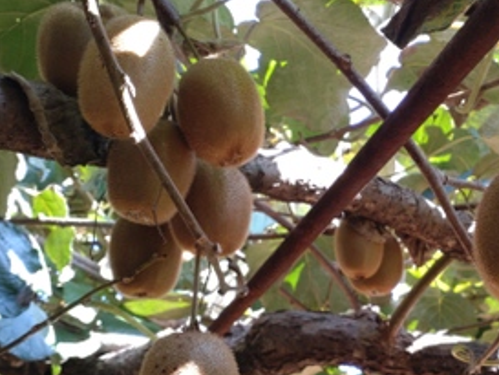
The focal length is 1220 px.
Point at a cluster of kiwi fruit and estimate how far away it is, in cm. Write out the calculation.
Position in the image: (176, 141)
Edges: (106, 10), (223, 255)
Apparent size = √((223 − 106)² + (255 − 10)²) = 272 px
True size ≈ 14.9 cm
Depth = focal length × true size ÷ apparent size = 1220 × 14.9 ÷ 272 = 66.8 cm
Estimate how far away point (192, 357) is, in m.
0.626
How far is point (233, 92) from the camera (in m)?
0.667
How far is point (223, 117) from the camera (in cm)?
66.3
